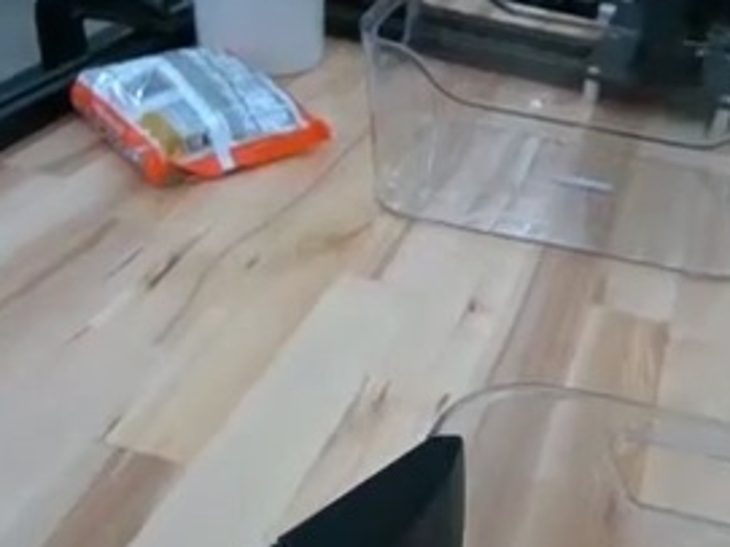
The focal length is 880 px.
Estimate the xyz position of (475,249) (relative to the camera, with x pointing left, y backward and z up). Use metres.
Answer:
(-0.065, -0.509, 0.014)

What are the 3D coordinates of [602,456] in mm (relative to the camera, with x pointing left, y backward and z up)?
(-105, -373, -81)

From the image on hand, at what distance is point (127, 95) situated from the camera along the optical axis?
59.6 centimetres

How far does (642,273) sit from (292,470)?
0.243m

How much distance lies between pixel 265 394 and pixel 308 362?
0.029 m

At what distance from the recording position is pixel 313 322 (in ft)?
1.472

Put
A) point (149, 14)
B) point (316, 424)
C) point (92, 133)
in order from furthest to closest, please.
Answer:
point (149, 14)
point (92, 133)
point (316, 424)

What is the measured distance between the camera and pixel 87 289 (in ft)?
1.520

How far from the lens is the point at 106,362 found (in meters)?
0.417

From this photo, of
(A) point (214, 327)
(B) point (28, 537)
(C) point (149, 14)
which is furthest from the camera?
(C) point (149, 14)

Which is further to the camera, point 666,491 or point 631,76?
point 631,76

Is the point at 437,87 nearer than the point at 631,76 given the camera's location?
Yes

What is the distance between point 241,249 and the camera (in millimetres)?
501

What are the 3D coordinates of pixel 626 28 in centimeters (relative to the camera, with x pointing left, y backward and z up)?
(-21.0, -68.6, 19.8)

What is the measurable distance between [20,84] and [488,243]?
1.092 ft

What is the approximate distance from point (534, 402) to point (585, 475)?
49 millimetres

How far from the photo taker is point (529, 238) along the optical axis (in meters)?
0.517

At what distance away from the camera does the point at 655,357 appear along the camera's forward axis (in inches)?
16.97

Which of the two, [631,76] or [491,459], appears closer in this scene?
[491,459]

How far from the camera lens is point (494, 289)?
18.74 inches

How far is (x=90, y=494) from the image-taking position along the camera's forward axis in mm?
350

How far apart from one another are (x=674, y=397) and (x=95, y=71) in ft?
1.420

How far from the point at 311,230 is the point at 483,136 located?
0.371 ft
